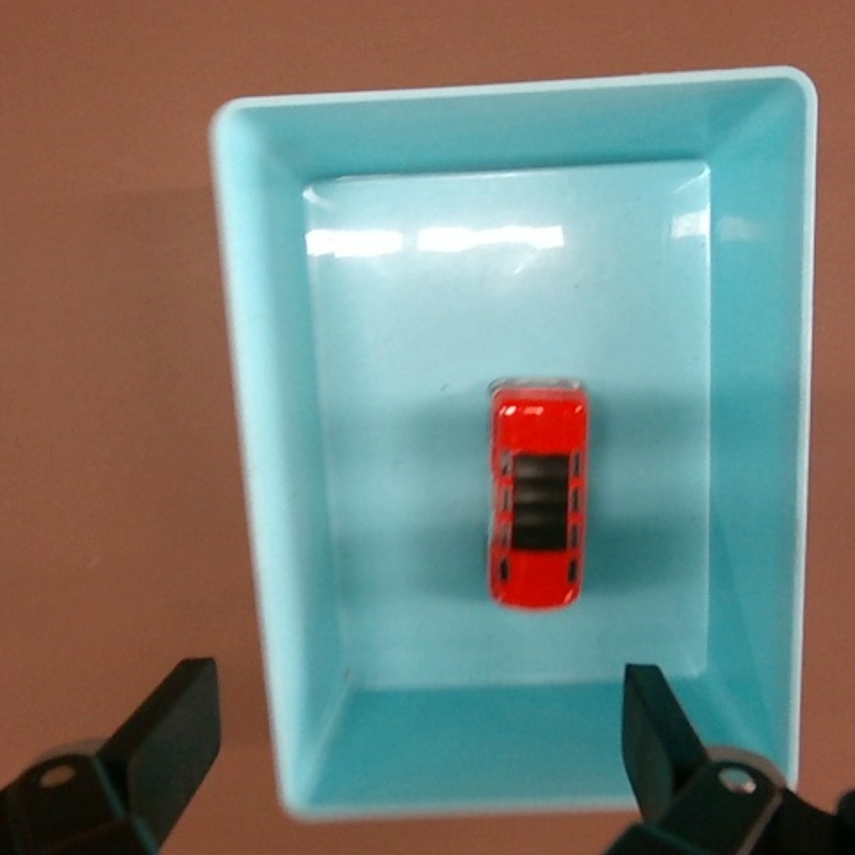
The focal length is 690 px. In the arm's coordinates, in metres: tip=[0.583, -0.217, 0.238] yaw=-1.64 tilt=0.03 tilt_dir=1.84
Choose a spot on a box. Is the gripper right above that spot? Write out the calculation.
Box: pixel (430, 244)
Spot straight below the gripper: (461, 481)
Offset right in the picture ≈ -0.016 m
Offset up in the picture ≈ 0.134 m
Picture right, in the arm's axes = (cos(yaw), sin(yaw)) = (cos(-1.64), sin(-1.64)) = (-0.069, -0.998)
Picture up, in the arm's axes = (-sin(yaw), cos(yaw)) = (0.998, -0.069)
Move = offset right × picture right + offset up × picture up = -0.016 × (-0.069, -0.998) + 0.134 × (0.998, -0.069) = (0.135, 0.007) m
New position = tip + move = (0.583, -0.217) + (0.135, 0.007) = (0.718, -0.210) m
Distance to move = √(0.135² + 0.007²) = 0.135 m
Lined up (within 0.02 m)? 0.135 ≥ 0.02, so no
